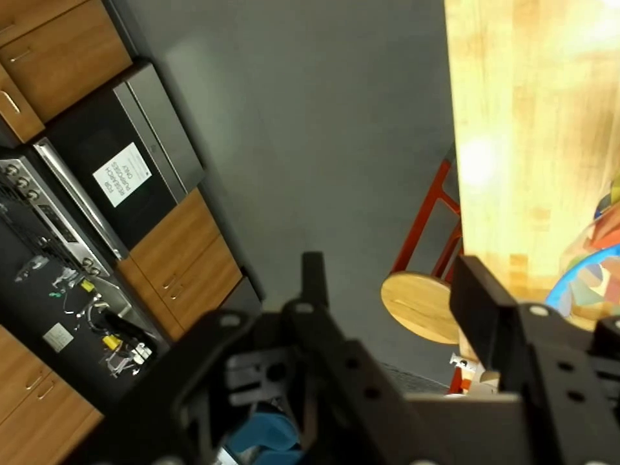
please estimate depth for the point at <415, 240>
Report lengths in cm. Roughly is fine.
Its depth is about 175 centimetres.

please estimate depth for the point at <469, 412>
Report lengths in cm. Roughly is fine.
Its depth is about 9 centimetres.

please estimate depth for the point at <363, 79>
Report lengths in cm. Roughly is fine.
Its depth is about 195 centimetres.

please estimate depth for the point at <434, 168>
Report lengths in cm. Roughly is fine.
Its depth is about 207 centimetres.

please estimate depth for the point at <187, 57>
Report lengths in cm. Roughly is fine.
Its depth is about 242 centimetres.

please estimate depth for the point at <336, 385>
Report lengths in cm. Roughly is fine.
Its depth is about 9 centimetres.

